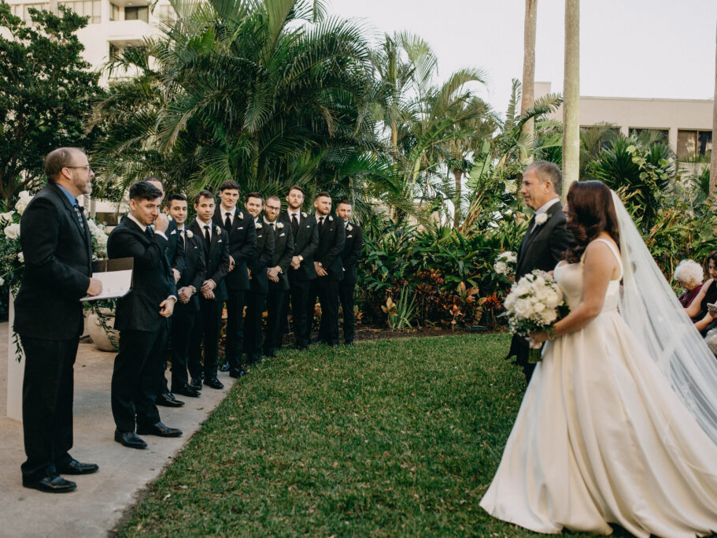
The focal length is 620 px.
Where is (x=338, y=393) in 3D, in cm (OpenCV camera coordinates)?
(-24, 143, 718)

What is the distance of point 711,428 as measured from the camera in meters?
4.04

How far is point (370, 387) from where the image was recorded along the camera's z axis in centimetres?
751

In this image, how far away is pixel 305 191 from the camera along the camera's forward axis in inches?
496

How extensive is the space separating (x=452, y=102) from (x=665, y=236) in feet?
27.3

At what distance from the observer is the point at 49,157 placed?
4.40 meters

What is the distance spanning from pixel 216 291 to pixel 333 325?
10.2 ft

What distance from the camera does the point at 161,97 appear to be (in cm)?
1384

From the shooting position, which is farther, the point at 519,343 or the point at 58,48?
the point at 58,48

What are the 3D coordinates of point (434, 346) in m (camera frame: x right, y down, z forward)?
(1.26, 1.28, 10.32)

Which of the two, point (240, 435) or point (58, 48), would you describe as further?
point (58, 48)

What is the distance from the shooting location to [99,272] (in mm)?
4527

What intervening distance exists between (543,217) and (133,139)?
10601 millimetres

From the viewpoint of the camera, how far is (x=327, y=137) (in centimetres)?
1345

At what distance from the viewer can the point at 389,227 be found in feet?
43.9

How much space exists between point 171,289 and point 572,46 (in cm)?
1029

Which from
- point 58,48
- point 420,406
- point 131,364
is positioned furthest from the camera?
point 58,48

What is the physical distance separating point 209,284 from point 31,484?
125 inches

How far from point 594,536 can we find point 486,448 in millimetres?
1645

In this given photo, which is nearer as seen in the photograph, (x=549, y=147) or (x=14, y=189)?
(x=549, y=147)

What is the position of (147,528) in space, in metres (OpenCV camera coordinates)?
(-1.30, 1.60, 3.86)

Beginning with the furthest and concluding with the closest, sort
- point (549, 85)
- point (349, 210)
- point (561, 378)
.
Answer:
point (549, 85), point (349, 210), point (561, 378)

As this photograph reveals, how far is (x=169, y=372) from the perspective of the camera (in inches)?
330
